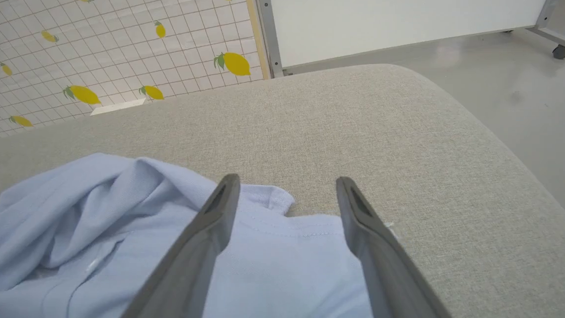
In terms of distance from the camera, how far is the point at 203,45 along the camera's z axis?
808mm

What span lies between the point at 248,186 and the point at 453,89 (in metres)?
1.00

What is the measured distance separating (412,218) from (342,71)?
283 mm

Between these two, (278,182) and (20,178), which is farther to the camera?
(20,178)

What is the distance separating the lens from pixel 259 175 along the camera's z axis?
248mm

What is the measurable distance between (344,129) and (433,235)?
142mm

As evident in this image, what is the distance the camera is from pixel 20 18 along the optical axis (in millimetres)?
690

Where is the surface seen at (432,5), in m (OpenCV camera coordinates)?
(0.590, -0.602, 0.938)

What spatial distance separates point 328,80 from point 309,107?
8.5 centimetres

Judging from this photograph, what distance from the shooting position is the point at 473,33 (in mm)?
1024

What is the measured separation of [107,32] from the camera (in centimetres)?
75.2

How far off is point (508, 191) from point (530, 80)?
1020mm

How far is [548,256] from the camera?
17.4 centimetres

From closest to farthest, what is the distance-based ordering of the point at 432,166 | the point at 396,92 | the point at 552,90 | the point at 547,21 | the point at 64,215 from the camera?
the point at 64,215
the point at 432,166
the point at 396,92
the point at 552,90
the point at 547,21

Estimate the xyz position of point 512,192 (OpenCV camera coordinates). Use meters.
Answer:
(0.207, 0.030, 0.214)

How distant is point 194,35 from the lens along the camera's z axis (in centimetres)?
78.3

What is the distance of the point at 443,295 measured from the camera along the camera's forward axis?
164mm

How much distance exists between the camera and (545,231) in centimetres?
18.7

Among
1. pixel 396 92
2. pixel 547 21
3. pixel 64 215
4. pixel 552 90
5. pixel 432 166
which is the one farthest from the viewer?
pixel 547 21

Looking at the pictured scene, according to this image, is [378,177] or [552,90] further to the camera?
[552,90]

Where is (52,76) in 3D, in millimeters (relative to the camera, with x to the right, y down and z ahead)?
(-828, -297, 832)

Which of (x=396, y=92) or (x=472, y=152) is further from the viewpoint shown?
(x=396, y=92)

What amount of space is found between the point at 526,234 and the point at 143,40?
3.237 feet
